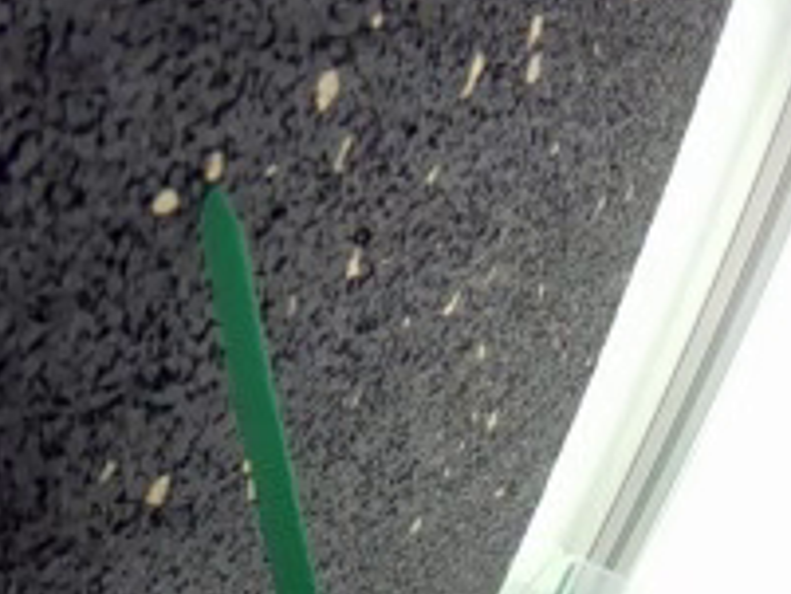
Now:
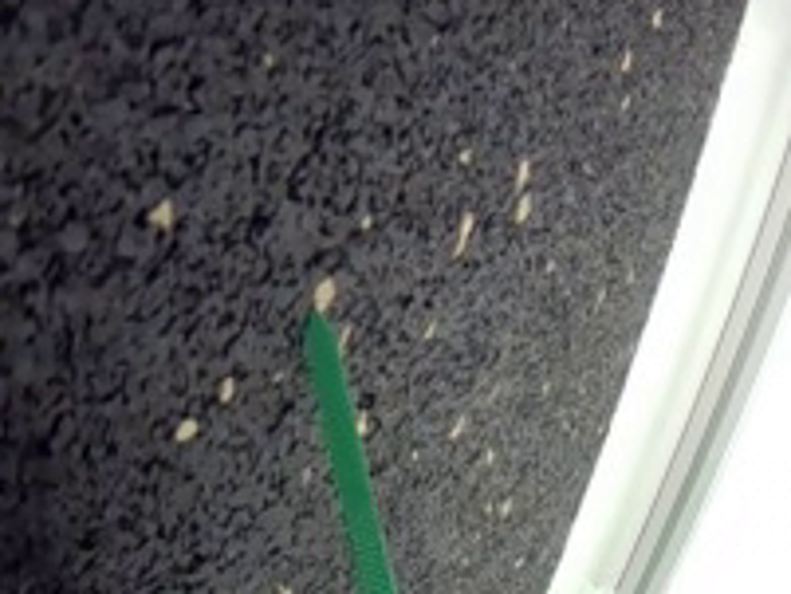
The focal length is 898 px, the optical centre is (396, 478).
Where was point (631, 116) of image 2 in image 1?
[642, 9]
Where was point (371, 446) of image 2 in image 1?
[362, 293]
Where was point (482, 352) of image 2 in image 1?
[481, 222]
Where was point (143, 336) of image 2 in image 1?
[129, 67]
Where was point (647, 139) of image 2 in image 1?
[655, 42]
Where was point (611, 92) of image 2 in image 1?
out of view
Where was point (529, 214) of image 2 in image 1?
[538, 78]
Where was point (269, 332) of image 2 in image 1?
[266, 112]
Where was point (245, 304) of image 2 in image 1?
[244, 69]
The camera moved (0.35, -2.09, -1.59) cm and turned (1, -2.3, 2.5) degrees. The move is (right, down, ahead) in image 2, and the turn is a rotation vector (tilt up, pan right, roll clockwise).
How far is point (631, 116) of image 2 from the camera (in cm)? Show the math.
Match in image 1: (642, 9)
Lens distortion: too large to triangulate
Depth ~ 19.5 cm
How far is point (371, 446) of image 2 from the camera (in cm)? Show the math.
Match in image 1: (362, 293)
Lens distortion: small
Corrected for the turn = (362, 293) rotated by (-1, 2.3, -2.5) degrees = (390, 310)
Disparity in y = 310 - 446 = -136 px
Pixels from centre = 310 - 478 = -168 px
Depth = (focal length * move down - pixels from centre * move ahead) / disparity = (898 * (-2.09) - (-168) * (-1.59)) / (-136) = (-1876.82 - 267.12) / (-136) = -2143.94 / (-136) = 15.8 cm
